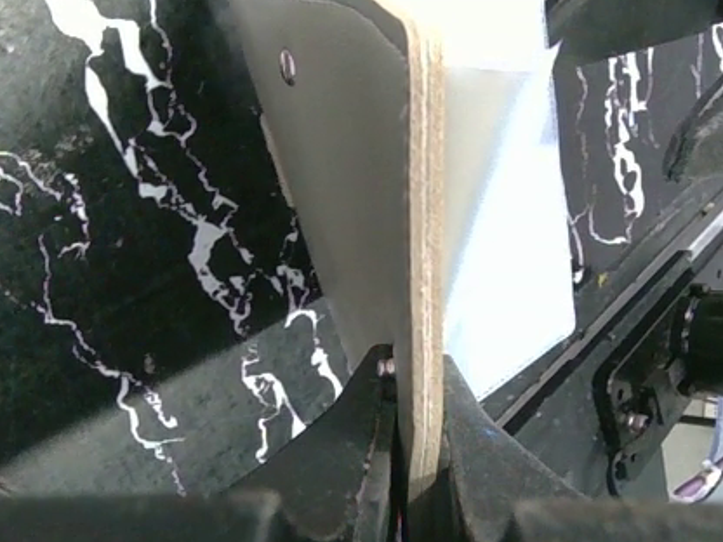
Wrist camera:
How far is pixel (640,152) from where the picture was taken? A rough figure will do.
I'd say 40 cm.
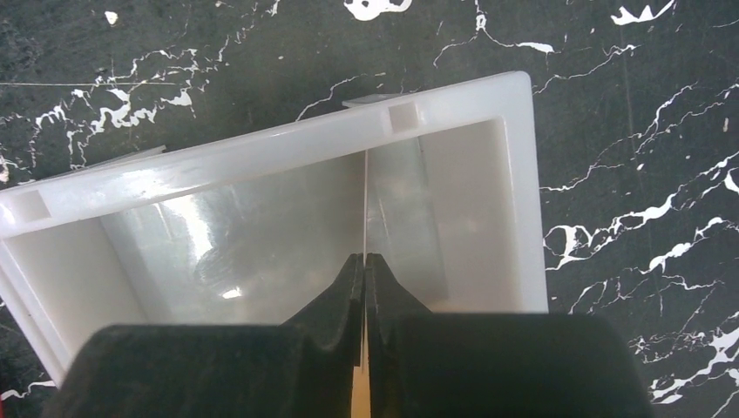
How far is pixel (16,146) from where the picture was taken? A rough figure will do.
I'd say 15 cm.
